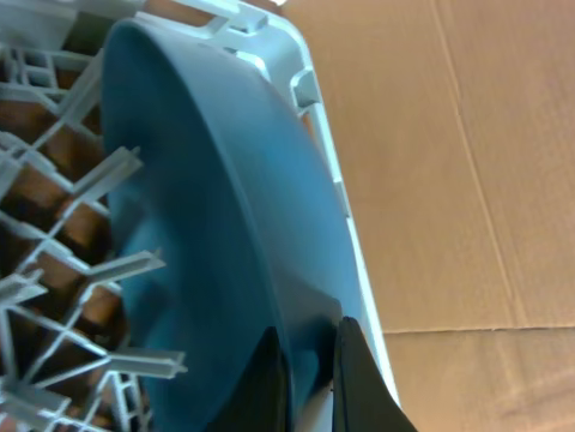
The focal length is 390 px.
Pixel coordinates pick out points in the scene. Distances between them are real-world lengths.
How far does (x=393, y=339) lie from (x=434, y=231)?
0.121 m

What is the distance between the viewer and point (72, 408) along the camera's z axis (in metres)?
0.222

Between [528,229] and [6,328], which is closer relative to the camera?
[6,328]

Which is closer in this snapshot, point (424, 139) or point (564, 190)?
point (564, 190)

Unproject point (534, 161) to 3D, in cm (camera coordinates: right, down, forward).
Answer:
(19.3, -4.3, 29.5)

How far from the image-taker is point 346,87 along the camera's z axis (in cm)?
39.0

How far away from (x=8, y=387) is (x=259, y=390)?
20.3cm

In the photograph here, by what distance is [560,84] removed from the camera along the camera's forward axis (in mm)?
278

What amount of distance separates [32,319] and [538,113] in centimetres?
36.7

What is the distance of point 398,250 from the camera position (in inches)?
14.79

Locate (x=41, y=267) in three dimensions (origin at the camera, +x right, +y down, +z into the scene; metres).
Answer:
(-0.144, 0.030, 0.230)

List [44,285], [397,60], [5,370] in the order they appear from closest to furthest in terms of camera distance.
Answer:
[5,370], [44,285], [397,60]

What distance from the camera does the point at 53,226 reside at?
23.9 centimetres

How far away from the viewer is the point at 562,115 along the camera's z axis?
11.04 inches

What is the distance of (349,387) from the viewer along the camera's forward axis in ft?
0.215

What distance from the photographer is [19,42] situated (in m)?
0.239

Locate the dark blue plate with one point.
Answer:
[219, 228]

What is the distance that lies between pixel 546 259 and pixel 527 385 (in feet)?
0.364
